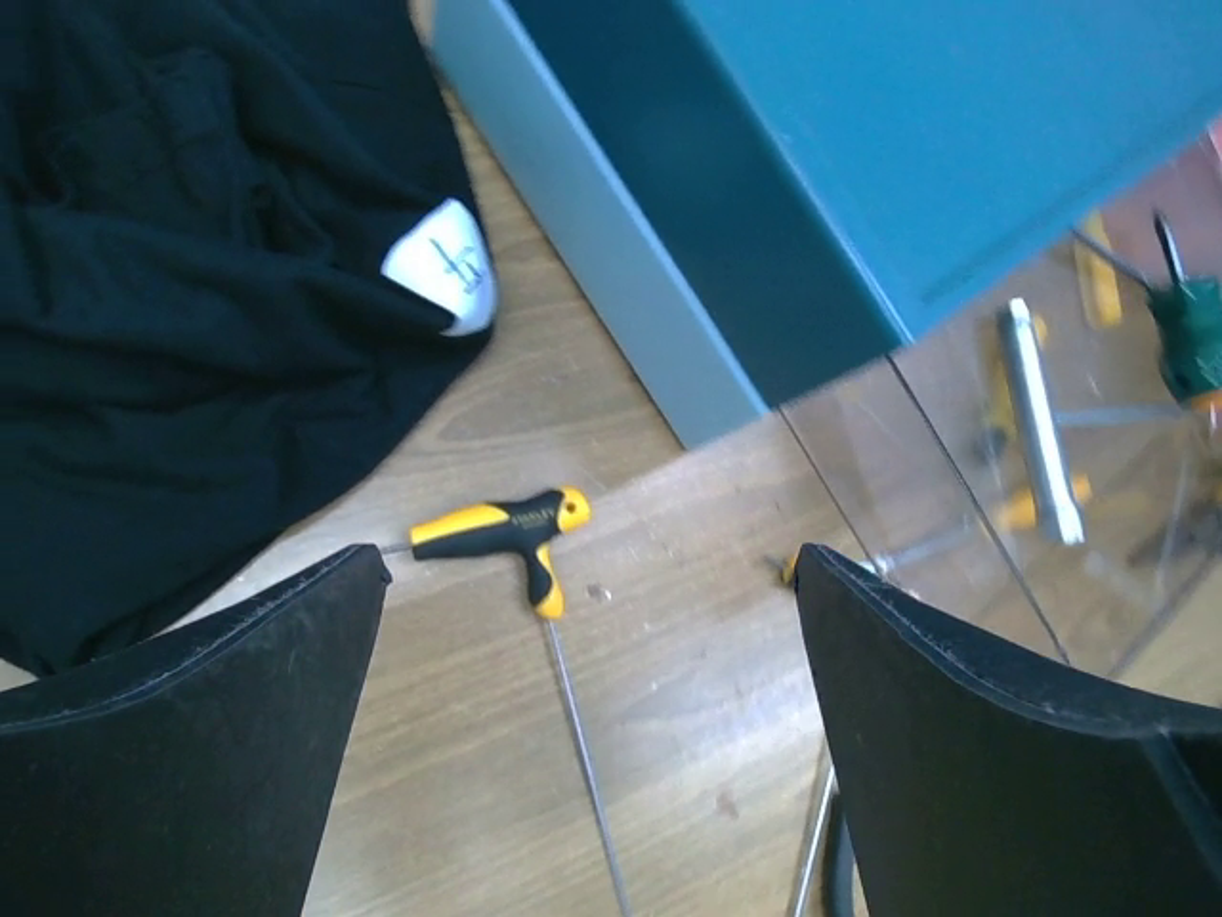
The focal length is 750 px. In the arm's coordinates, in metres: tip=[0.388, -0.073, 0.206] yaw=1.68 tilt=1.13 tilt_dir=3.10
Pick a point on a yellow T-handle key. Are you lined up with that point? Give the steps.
Yellow T-handle key: at (482, 530)
Where the gripper would land if it went straight down: (468, 606)
Error right in the image ~ 0.002 m
Error up in the image ~ 0.031 m
Image right, in the arm's axes = (cos(yaw), sin(yaw)) = (cos(1.68), sin(1.68)) = (-0.109, 0.994)
Image up, in the arm's axes = (-sin(yaw), cos(yaw)) = (-0.994, -0.109)
Move = error right * image right + error up * image up = 0.002 * (-0.109, 0.994) + 0.031 * (-0.994, -0.109) = (-0.031, -0.001) m
Target = tip + move = (0.388, -0.073) + (-0.031, -0.001) = (0.357, -0.074) m
Distance to move = sqrt((-0.031)**2 + (-0.001)**2) = 0.031 m
Lined up (within 0.02 m)? 0.031 >= 0.02, so no
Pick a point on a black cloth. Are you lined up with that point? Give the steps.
Black cloth: at (218, 163)
Where the gripper would land if it went straight down: (468, 606)
Error right in the image ~ -0.103 m
Error up in the image ~ 0.150 m
Image right, in the arm's axes = (cos(yaw), sin(yaw)) = (cos(1.68), sin(1.68)) = (-0.109, 0.994)
Image up, in the arm's axes = (-sin(yaw), cos(yaw)) = (-0.994, -0.109)
Move = error right * image right + error up * image up = -0.103 * (-0.109, 0.994) + 0.150 * (-0.994, -0.109) = (-0.138, -0.119) m
Target = tip + move = (0.388, -0.073) + (-0.138, -0.119) = (0.250, -0.192) m
Distance to move = sqrt((-0.138)**2 + (-0.119)**2) = 0.182 m
Lined up (within 0.02 m)? 0.182 >= 0.02, so no
